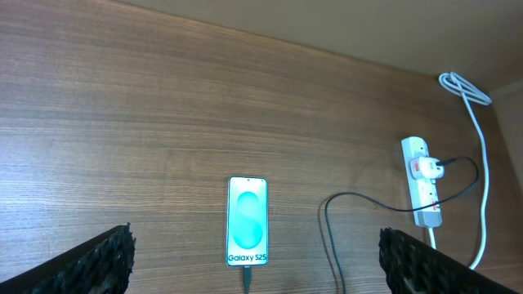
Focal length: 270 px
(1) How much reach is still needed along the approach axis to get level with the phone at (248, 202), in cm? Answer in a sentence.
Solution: Along where the gripper points, the separation between its tips and the phone at (248, 202) is 30.0 centimeters.
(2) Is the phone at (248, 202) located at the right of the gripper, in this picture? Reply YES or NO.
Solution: NO
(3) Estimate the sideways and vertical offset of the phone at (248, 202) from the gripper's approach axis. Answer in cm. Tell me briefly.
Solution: Go 2.4 centimeters to the left and 21.7 centimeters down.
